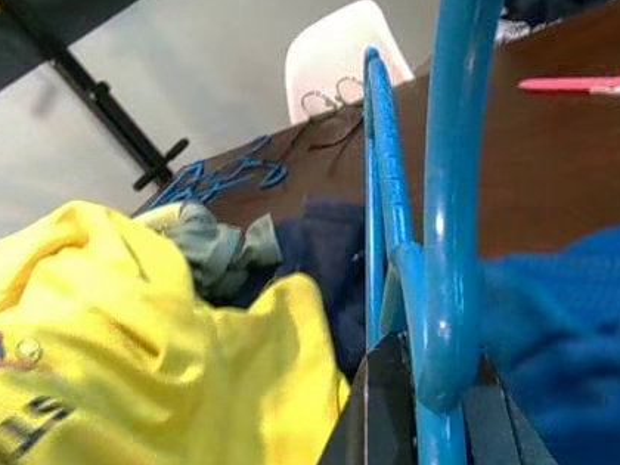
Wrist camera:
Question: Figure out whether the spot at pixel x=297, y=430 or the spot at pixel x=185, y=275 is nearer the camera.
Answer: spot at pixel x=297, y=430

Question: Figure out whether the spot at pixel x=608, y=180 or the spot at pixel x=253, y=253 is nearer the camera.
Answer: spot at pixel x=608, y=180

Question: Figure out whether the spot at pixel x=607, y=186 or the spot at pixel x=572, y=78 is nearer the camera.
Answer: spot at pixel x=607, y=186

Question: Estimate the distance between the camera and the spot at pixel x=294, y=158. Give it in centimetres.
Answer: 78.1

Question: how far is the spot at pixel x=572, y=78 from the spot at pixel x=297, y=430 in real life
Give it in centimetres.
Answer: 35.1

